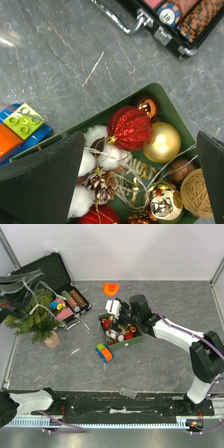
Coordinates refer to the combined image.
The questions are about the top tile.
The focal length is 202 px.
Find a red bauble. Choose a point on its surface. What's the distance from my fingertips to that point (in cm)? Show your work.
Where the fingertips would meet: at (140, 136), depth ~ 14.9 cm
Red bauble: at (129, 127), depth ~ 23.3 cm
Ahead = object depth - fingertip depth = 23.3 - 14.9 = 8.4 cm
Right of the fingertips ~ -1.3 cm
Down from the fingertips ~ 0.0 cm
Distance = sqrt(ahead**2 + right**2 + down**2) = sqrt(8.4**2 + (-1.3)**2 + 0.0**2) = 8.5 cm
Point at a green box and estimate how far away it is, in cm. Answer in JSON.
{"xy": [159, 93], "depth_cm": 28.8}
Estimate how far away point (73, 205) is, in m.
0.21
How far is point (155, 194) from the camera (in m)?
0.26
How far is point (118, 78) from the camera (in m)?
0.32
